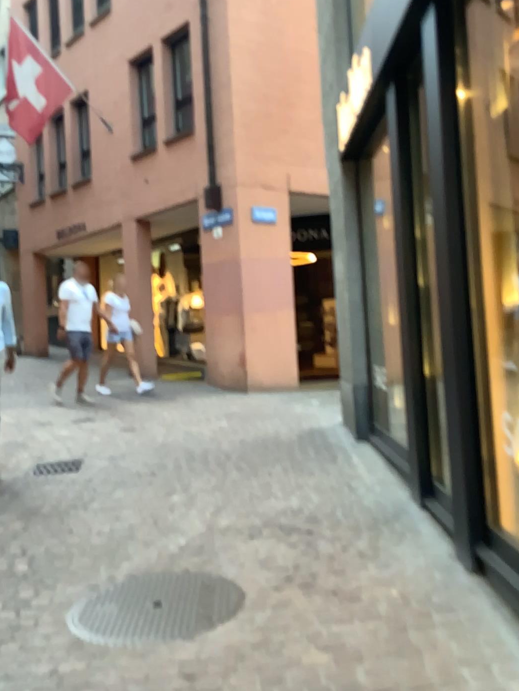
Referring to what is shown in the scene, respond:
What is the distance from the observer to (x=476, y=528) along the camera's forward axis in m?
3.34

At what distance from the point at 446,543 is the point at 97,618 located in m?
1.58

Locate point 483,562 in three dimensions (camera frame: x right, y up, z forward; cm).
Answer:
(88, -85, 317)

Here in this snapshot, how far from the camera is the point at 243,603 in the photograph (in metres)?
3.21

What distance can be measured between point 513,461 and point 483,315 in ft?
1.98

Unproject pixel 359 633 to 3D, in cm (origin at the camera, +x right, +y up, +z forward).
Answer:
(35, -101, 286)

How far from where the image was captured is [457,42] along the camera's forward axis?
334cm

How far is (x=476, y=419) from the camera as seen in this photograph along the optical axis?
3.33m

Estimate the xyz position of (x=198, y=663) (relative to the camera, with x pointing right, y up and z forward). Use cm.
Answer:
(-20, -106, 274)

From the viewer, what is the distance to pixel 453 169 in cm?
340

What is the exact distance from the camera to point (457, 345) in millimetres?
3393

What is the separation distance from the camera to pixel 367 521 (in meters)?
4.15

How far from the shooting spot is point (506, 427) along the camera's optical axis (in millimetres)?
2907

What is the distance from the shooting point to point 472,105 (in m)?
3.37
